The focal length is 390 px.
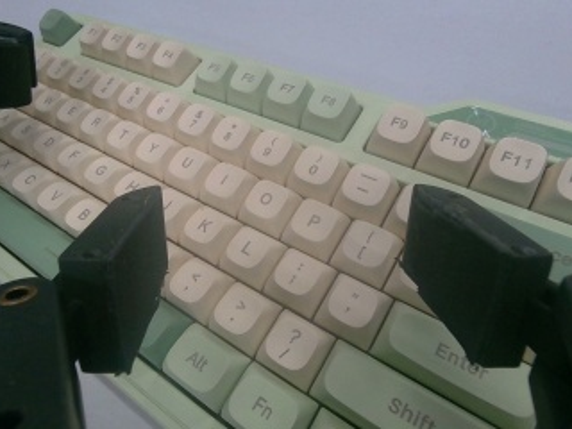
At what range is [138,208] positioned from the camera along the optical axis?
0.085 m

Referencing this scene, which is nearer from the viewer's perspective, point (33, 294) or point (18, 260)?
point (33, 294)

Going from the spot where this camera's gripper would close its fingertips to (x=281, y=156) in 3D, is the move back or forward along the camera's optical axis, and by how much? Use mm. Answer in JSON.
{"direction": "forward", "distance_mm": 30}

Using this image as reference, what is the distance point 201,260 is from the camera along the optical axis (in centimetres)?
13.3

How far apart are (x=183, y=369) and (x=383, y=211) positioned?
0.260 ft

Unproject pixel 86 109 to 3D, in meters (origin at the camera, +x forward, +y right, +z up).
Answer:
(0.177, -0.094, 0.050)

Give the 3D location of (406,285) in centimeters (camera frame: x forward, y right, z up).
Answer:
(11.6, 3.5, -2.1)

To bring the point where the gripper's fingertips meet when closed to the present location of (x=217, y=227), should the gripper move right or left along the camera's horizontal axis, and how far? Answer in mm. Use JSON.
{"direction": "left", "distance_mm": 25}

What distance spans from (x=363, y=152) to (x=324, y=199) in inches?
1.00

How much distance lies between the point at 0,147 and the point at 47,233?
0.209 feet

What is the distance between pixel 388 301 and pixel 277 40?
18.6 centimetres

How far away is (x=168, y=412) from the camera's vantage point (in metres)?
0.112

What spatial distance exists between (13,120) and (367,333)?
0.622ft

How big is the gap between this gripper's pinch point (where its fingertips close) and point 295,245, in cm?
1.9

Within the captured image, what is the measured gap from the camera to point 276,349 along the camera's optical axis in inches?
4.37

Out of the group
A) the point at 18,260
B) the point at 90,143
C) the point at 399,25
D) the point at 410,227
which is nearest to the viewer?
the point at 410,227

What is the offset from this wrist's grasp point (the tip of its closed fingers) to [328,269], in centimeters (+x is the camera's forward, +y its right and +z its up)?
(1.0, 1.2, -1.1)

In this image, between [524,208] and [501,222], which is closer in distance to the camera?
[501,222]

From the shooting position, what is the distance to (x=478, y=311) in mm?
75

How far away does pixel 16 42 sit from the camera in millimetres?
136

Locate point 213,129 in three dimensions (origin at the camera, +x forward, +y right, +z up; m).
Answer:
(0.157, -0.030, 0.035)

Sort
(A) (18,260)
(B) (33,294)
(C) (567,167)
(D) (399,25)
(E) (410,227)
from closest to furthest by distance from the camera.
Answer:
(B) (33,294) < (E) (410,227) < (C) (567,167) < (A) (18,260) < (D) (399,25)

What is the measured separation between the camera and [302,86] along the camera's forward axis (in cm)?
15.4

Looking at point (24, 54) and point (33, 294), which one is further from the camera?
point (24, 54)

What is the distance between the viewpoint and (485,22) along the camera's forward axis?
0.224m

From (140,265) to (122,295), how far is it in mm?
11

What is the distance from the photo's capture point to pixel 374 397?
10.2cm
